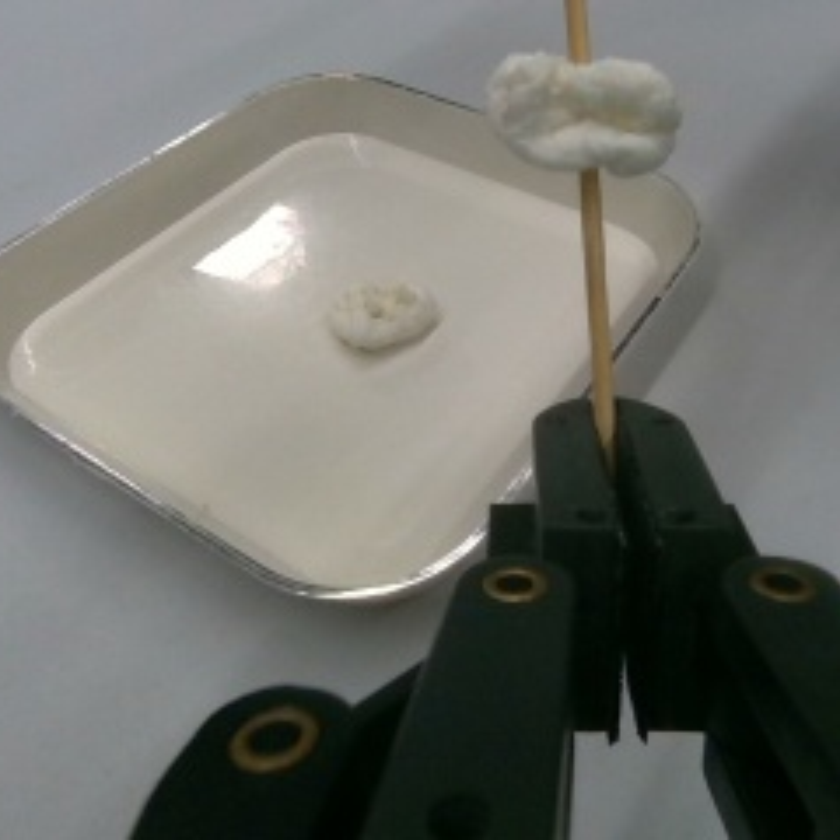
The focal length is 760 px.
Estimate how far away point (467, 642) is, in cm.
6.3
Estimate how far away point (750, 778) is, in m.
0.066
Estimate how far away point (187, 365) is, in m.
0.190
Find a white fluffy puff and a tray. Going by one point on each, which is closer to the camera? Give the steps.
White fluffy puff: pixel (579, 113), depth ≈ 10.1 cm
Tray: pixel (323, 453), depth ≈ 17.3 cm
Comparison: 10.1 < 17.3
Closer to the camera: white fluffy puff
